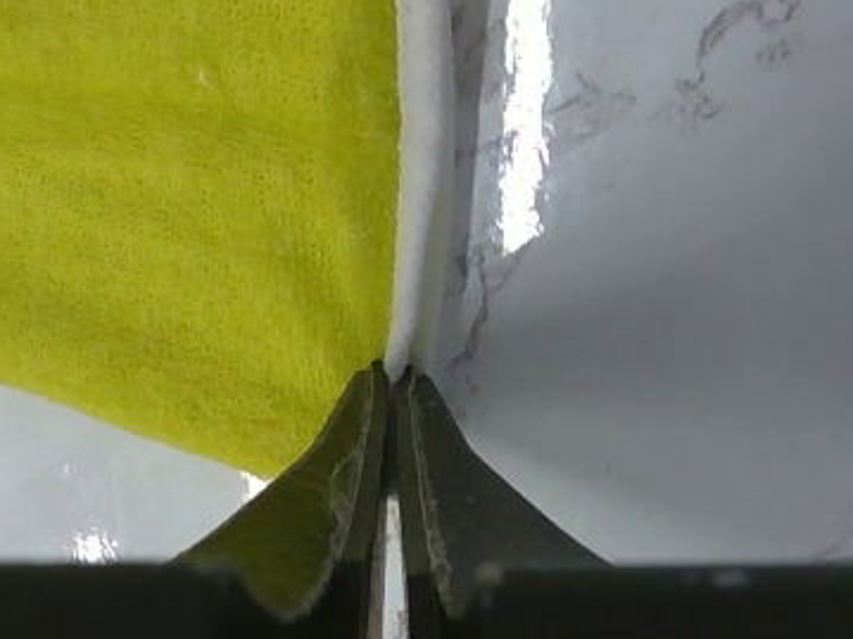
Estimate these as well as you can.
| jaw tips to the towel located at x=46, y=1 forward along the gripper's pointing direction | 4.9cm |
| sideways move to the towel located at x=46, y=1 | left by 5.6cm |
